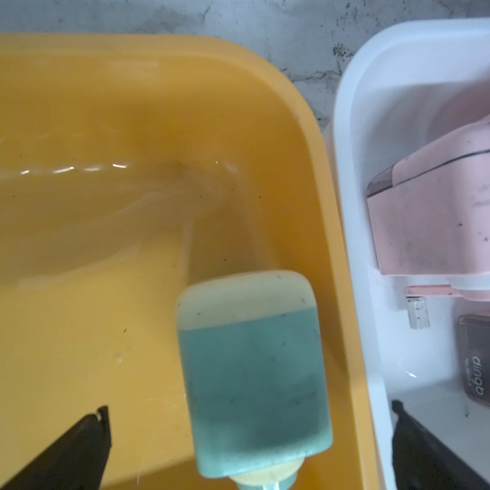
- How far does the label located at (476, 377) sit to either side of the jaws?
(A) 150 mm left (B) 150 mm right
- B
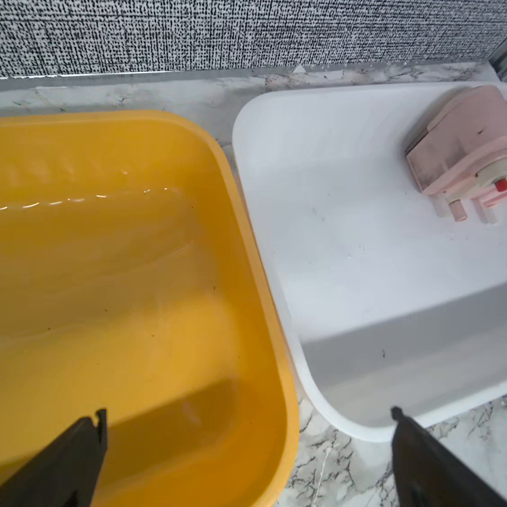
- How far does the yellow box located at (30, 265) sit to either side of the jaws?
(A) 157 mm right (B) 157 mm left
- B
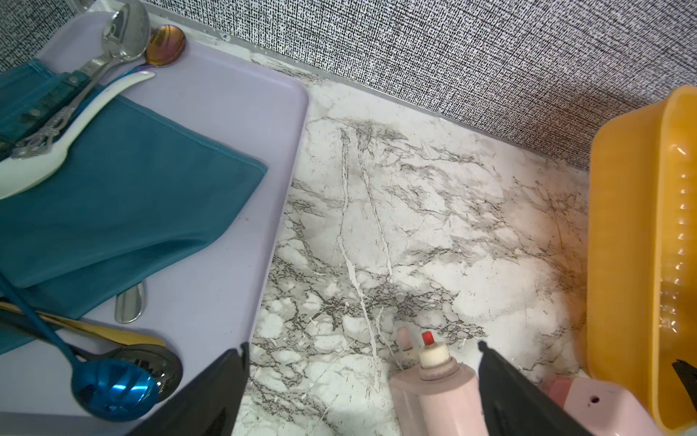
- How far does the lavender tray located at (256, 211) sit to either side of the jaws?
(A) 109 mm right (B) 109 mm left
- B
